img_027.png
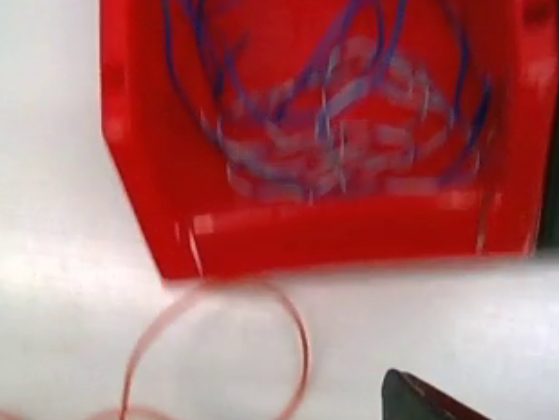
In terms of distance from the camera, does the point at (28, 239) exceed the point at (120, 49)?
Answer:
yep
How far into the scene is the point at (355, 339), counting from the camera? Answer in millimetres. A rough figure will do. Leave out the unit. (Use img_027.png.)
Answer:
257
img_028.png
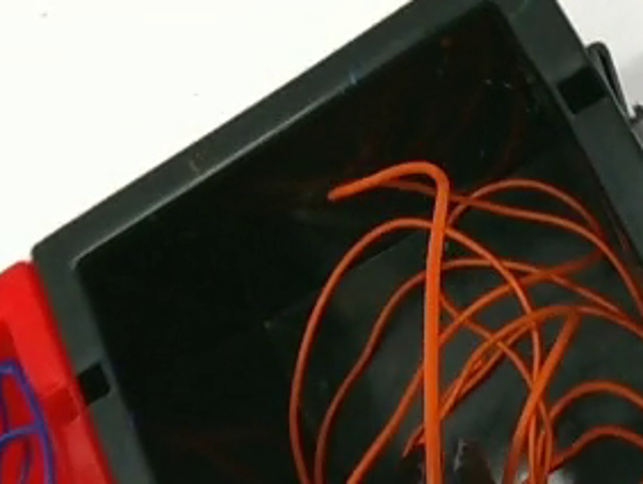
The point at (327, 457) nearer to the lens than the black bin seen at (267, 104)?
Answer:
nope
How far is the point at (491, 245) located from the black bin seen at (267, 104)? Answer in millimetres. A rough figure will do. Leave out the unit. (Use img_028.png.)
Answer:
79
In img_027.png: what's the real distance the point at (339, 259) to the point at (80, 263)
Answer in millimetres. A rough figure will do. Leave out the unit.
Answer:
105
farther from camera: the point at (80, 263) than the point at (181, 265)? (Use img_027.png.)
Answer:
yep
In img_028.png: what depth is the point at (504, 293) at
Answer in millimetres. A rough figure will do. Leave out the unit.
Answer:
228
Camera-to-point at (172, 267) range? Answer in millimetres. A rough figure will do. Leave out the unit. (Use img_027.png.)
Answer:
239
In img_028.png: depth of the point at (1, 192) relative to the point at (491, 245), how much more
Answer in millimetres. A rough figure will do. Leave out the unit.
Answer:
81
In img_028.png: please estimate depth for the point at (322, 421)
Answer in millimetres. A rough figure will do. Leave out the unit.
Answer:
241
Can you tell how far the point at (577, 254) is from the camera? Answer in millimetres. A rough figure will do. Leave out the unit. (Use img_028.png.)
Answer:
225
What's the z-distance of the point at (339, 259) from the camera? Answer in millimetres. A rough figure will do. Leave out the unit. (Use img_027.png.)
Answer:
235
